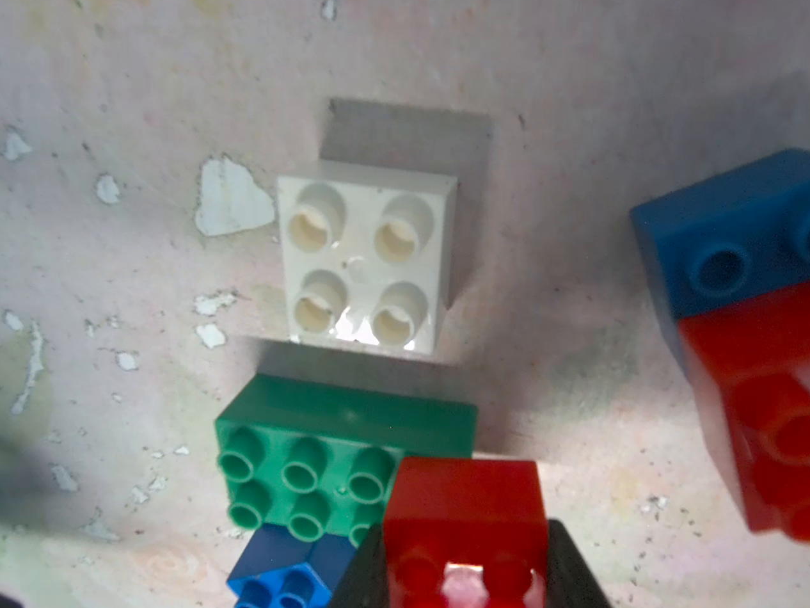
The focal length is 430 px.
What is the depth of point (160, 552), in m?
0.163
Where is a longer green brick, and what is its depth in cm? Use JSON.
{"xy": [326, 467], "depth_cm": 11.0}
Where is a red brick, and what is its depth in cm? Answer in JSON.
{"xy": [464, 511], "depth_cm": 8.6}
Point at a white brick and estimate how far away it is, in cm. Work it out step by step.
Pixel: (366, 257)
Endpoints: (281, 248), (442, 267)
Span in pixels = √((442 - 281)² + (267 - 248)²) = 162 px
Real span ≈ 3.3 cm
Depth = focal length · real span / span in pixels = 430 · 3.3 / 162 = 8.8 cm
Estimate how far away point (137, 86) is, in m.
0.097
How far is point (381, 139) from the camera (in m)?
0.095
